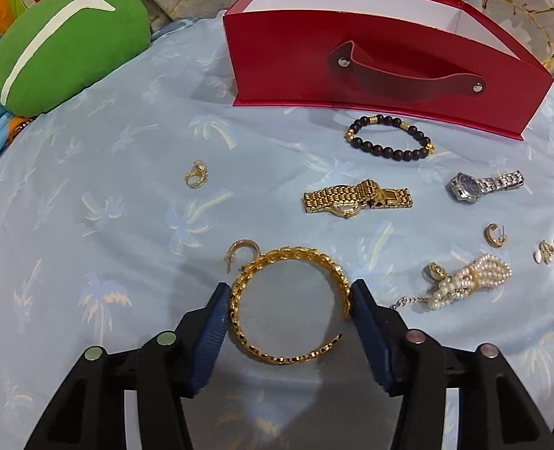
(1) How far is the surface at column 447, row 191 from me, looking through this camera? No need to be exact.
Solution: 6 inches
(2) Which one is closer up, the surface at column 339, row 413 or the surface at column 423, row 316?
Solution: the surface at column 339, row 413
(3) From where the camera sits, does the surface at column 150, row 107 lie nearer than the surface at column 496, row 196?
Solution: no
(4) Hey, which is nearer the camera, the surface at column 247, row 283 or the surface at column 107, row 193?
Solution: the surface at column 247, row 283
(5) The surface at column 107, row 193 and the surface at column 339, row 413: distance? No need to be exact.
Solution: 8 inches
